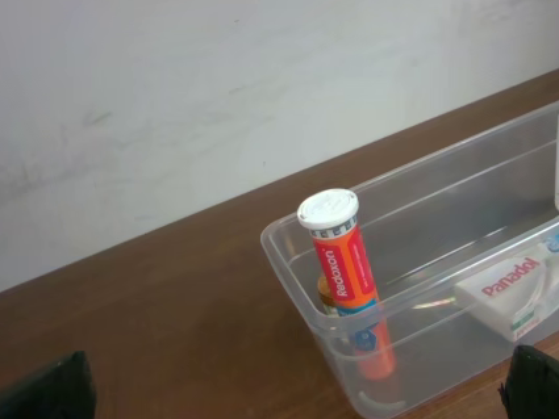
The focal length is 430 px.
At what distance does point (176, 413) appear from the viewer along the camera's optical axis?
12.54 inches

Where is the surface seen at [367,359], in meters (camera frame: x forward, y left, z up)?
(0.225, -0.048, -0.081)

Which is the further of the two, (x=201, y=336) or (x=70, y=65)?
(x=70, y=65)

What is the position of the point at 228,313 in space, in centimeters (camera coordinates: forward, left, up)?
(40.6, 4.8, -9.9)

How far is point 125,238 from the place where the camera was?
0.62m

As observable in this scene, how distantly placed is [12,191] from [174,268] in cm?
24.0

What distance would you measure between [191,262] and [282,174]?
0.21 metres

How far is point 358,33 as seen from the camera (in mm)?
602

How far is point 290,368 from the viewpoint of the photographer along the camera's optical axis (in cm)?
32.3

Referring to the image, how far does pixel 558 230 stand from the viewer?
227mm

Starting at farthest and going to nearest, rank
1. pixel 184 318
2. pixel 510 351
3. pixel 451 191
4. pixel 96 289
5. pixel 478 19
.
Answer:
pixel 478 19, pixel 96 289, pixel 184 318, pixel 451 191, pixel 510 351

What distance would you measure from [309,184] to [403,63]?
0.24 m

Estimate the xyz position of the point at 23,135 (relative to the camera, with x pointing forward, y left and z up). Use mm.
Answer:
(540, 313, 90)

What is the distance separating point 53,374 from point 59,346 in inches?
16.33

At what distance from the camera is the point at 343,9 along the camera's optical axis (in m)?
0.58

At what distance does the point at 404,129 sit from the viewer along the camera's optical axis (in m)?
0.67

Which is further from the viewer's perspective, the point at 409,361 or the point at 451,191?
the point at 451,191

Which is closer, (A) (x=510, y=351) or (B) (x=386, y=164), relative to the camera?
(A) (x=510, y=351)

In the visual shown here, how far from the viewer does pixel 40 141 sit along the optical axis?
54.7 cm

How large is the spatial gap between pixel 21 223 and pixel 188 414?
1.309ft

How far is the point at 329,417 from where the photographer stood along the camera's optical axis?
0.28 metres

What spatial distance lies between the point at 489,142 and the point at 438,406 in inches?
8.30

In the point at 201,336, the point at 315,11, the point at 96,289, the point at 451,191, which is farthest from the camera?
the point at 315,11
